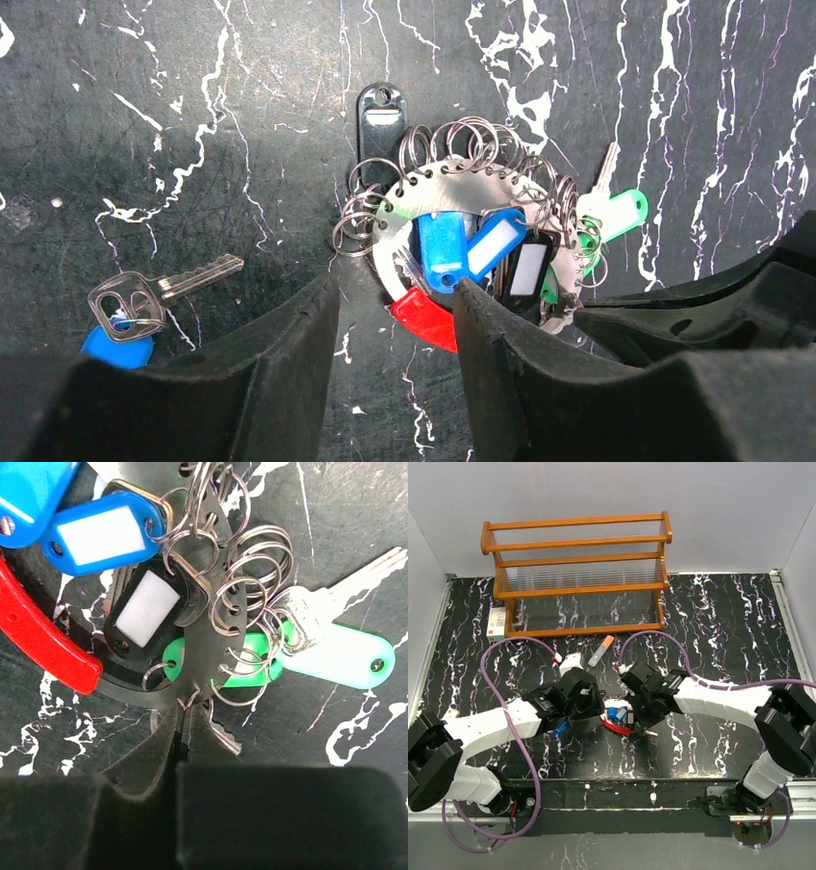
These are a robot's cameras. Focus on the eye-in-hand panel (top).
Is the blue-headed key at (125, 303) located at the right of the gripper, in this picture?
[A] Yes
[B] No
B

